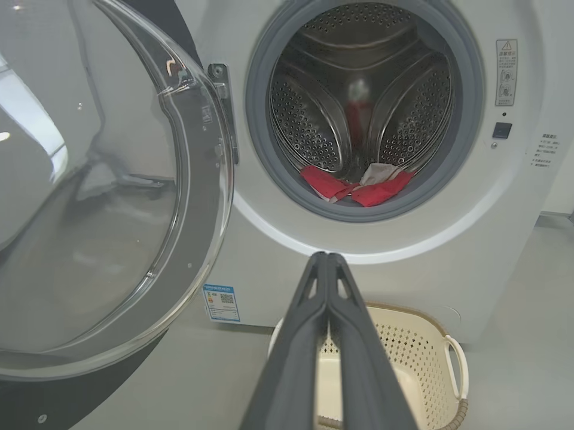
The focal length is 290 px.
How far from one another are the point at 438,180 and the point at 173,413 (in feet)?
1.968

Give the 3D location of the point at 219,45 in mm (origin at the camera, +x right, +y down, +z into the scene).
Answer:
(-89, -227, 413)

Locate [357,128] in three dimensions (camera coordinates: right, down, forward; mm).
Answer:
(184, -225, 757)

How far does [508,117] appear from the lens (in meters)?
0.375

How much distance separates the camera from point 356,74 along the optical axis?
69.5 cm

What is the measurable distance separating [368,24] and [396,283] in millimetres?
564

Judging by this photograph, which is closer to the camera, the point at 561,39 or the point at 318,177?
the point at 561,39

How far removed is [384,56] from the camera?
657mm

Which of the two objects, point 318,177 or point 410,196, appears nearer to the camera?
point 410,196

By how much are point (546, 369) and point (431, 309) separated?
1.020ft

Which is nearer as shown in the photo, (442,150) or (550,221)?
(442,150)

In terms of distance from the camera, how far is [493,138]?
0.392m

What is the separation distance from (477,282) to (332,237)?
10.97 inches

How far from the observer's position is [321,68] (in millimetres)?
719

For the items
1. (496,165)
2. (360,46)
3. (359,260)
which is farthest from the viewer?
(360,46)

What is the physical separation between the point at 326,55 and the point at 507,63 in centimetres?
43.7

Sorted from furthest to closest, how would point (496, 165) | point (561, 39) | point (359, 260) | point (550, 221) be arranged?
point (550, 221) > point (359, 260) > point (496, 165) > point (561, 39)

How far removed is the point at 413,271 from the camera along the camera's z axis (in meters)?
0.500

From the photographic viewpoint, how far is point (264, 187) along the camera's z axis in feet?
1.644

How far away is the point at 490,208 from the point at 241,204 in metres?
0.402

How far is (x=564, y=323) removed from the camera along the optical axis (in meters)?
0.644

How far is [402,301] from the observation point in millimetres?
540

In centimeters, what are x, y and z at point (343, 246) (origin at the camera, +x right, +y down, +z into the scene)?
(10.3, 6.0, 52.1)
